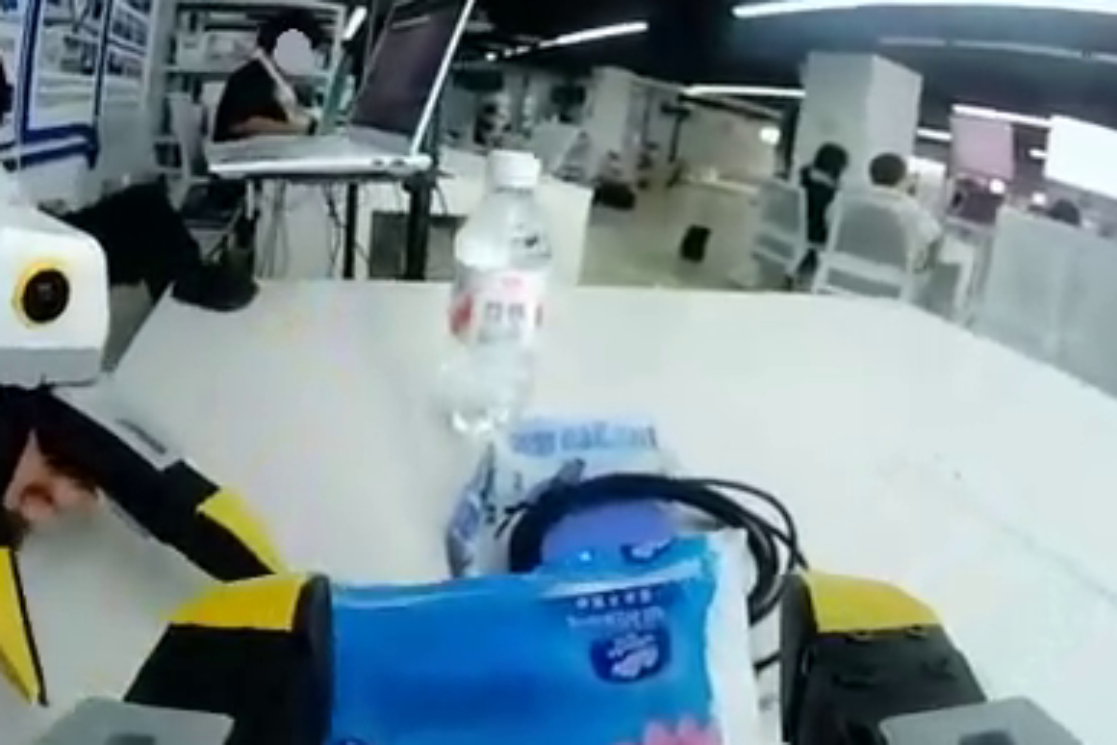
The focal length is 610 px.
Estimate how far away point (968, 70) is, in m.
4.09
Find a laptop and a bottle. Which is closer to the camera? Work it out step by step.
Laptop: pixel (393, 108), depth ≈ 76.0 cm
Bottle: pixel (503, 252), depth ≈ 34.6 cm
Comparison: 34.6 < 76.0
Closer to the camera: bottle
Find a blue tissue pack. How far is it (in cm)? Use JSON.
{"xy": [567, 700], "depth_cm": 11.6}
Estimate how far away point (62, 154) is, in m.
2.21
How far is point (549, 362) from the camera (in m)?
0.54
